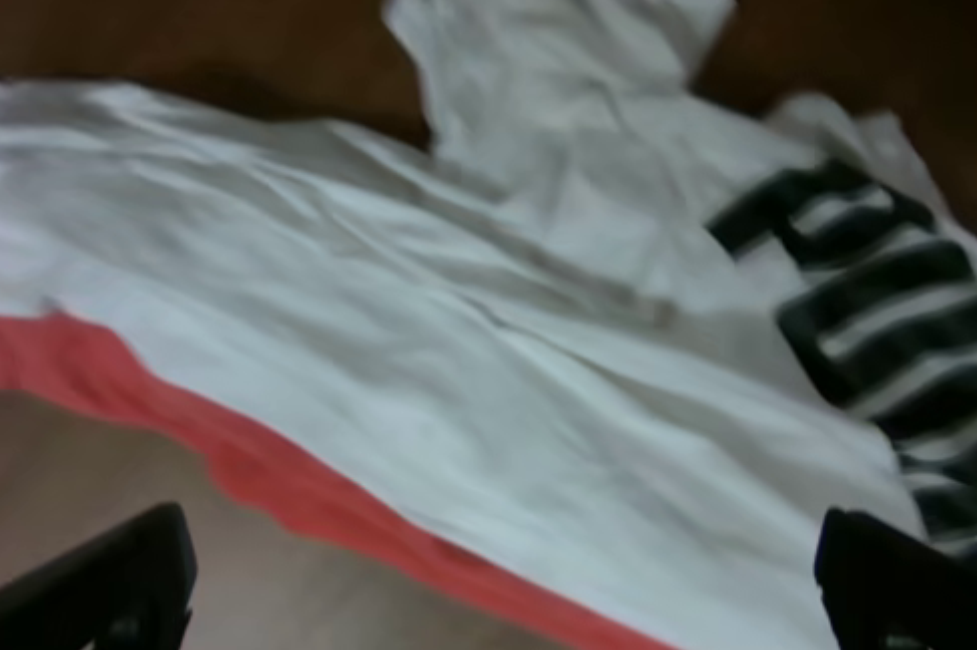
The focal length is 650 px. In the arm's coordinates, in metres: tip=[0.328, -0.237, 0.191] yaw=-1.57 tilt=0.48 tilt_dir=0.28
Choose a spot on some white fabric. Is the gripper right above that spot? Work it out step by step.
White fabric: at (474, 311)
Spot straight below the gripper: (583, 399)
Error right in the image ≈ -0.045 m
Error up in the image ≈ 0.035 m
Image right, in the arm's axes = (cos(yaw), sin(yaw)) = (cos(-1.57), sin(-1.57)) = (0.001, -1.000)
Image up, in the arm's axes = (-sin(yaw), cos(yaw)) = (1.000, 0.001)
Move = error right × image right + error up × image up = -0.045 × (0.001, -1.000) + 0.035 × (1.000, 0.001) = (0.035, 0.045) m
Goal = tip + move = (0.328, -0.237) + (0.035, 0.045) = (0.363, -0.192) m
Distance to move = √(0.035² + 0.045²) = 0.057 m
Lined up (within 0.02 m)? 0.057 ≥ 0.02, so no
